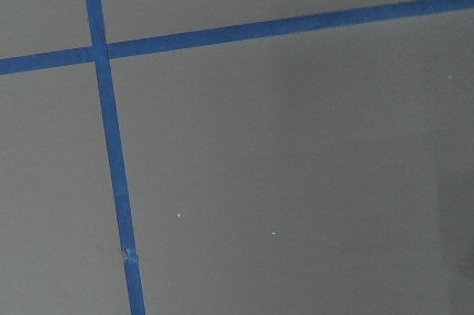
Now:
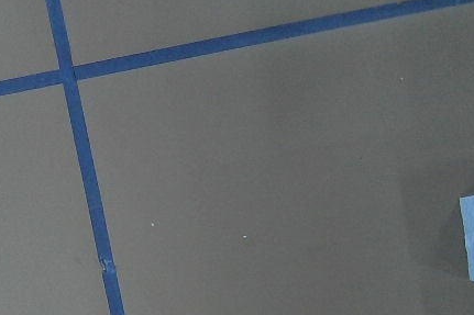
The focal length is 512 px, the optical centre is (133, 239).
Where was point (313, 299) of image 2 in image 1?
[339, 301]
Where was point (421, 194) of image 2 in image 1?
[459, 200]
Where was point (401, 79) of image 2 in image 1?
[449, 78]
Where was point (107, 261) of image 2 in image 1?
[129, 251]
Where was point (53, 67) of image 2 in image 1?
[85, 43]
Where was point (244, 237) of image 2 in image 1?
[273, 234]
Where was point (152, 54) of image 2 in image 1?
[190, 35]
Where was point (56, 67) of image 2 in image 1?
[88, 44]
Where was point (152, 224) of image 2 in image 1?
[178, 215]
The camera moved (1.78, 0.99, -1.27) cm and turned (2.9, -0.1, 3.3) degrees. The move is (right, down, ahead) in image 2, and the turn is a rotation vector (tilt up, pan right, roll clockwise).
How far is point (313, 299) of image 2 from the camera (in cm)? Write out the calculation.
Match in image 1: (339, 301)
Lens distortion: small
With the camera's turn undone = (339, 301) rotated by (-2.9, 0.1, -3.3) degrees = (345, 315)
Shift in x = 345 - 313 = 32 px
Pixels from centre = 345 - 133 = 212 px
Depth = (focal length · move right - pixels from centre · move ahead) / shift = (512 · 1.78 - 212 · (-1.27)) / 32 = (911.36 - (-269.24)) / 32 = 1180.6 / 32 = 36.9 cm
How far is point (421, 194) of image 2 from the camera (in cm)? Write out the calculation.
Match in image 1: (459, 200)
Lens distortion: small
With the camera's turn undone = (459, 200) rotated by (-2.9, 0.1, -3.3) degrees = (457, 207)
Shift in x = 457 - 421 = 36 px
Pixels from centre = 457 - 133 = 324 px
Depth = (focal length · move right - pixels from centre · move ahead) / shift = (512 · 1.78 - 324 · (-1.27)) / 36 = (911.36 - (-411.48)) / 36 = 1322.84 / 36 = 36.7 cm
